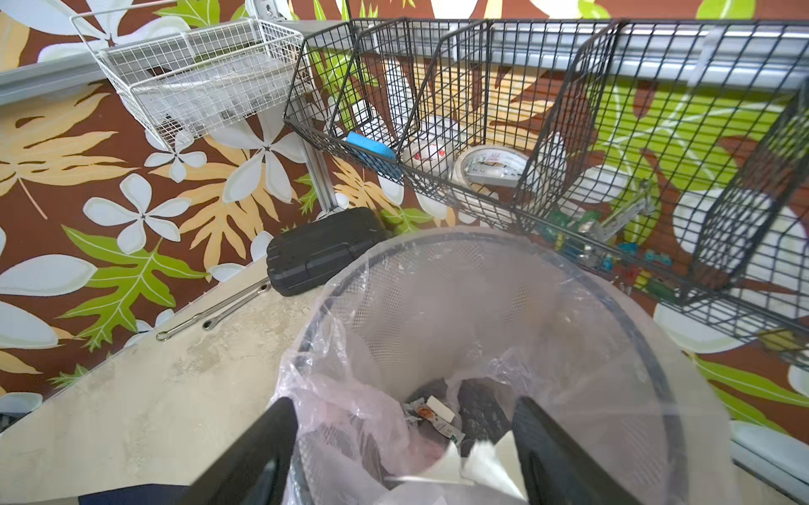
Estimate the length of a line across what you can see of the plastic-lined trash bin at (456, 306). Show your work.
Physical span ~ 24.5 cm
Edges: (281, 364), (691, 366)
Span in pixels = sqrt((691 - 281)**2 + (366 - 364)**2) = 410 px
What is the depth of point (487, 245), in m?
0.26
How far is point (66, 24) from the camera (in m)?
0.40
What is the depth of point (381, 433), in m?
0.22
